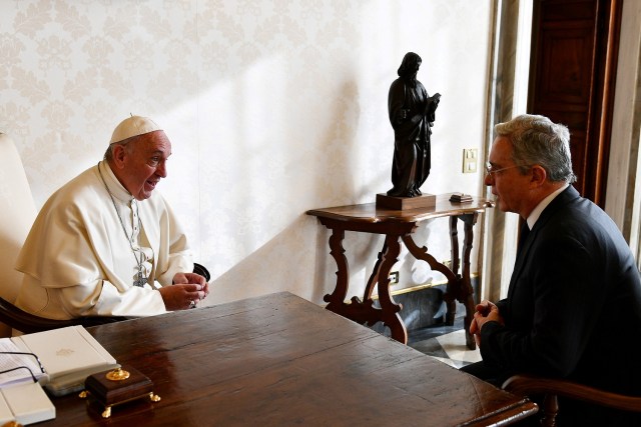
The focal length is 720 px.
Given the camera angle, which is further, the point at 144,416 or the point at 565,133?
the point at 565,133

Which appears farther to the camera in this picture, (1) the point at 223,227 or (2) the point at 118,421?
(1) the point at 223,227

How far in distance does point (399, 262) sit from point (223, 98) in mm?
1559

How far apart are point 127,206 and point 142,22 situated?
3.00 ft

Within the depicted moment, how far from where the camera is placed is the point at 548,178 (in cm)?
222

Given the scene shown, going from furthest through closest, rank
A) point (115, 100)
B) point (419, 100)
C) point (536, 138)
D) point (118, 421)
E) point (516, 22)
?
1. point (516, 22)
2. point (419, 100)
3. point (115, 100)
4. point (536, 138)
5. point (118, 421)

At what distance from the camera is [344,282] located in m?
3.88

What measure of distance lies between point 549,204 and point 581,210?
4.1 inches

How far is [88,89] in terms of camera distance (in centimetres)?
302

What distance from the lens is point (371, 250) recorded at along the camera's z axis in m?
4.21

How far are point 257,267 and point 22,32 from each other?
61.9 inches

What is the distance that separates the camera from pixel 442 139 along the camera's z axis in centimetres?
443

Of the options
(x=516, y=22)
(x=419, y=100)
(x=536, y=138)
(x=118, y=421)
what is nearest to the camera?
(x=118, y=421)

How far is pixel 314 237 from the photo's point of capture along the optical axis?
155 inches

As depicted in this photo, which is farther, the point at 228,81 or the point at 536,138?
the point at 228,81

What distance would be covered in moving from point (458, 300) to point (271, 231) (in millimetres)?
1312

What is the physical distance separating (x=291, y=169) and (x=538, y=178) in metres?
1.73

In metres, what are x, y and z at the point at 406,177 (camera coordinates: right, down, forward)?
(0.46, -0.19, 3.91)

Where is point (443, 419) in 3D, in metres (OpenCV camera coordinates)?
(0.26, 0.43, 1.52)

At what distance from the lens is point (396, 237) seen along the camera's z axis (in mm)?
3734

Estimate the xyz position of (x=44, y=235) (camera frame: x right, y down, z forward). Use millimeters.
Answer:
(-938, 75, 2459)

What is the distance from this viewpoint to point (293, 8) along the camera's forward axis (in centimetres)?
358

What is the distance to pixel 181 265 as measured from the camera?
285cm
